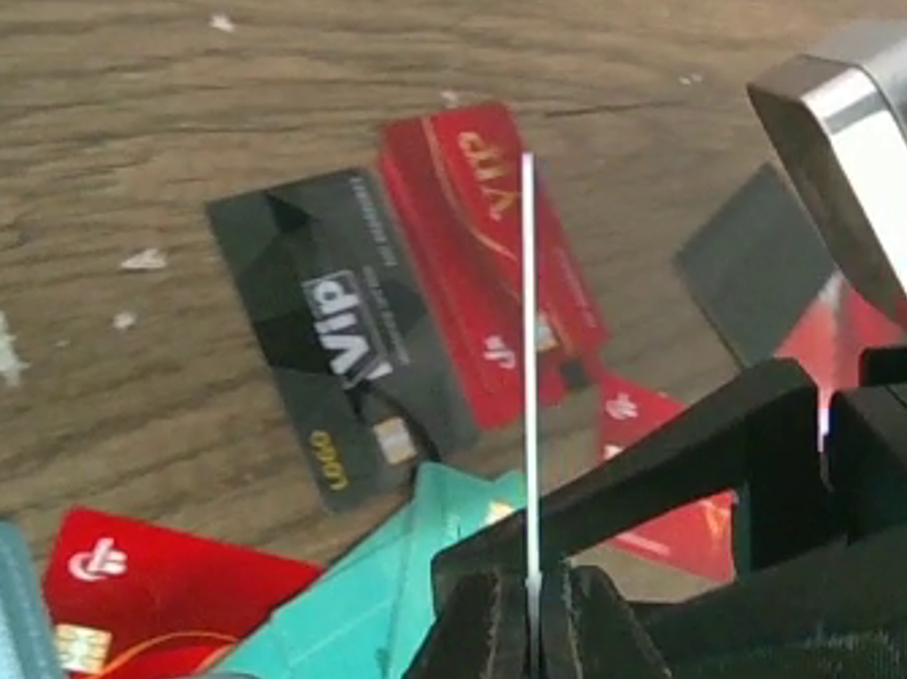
If a card slides sideways across the lens and the glossy red VIP card at (152, 601) is still visible after the black faceted VIP card at (328, 282) is hidden, which side did the card come from, right or left?
A. left B. right
B

Which side should I shove the glossy red VIP card at (152, 601) from, right or left, so it slides out of the frame across the closer side edge?
A. right B. left
A

After applying np.flipud to the image, which would appear lower, the glossy red VIP card at (152, 601) or the black faceted VIP card at (328, 282)?
A. the glossy red VIP card B. the black faceted VIP card
B

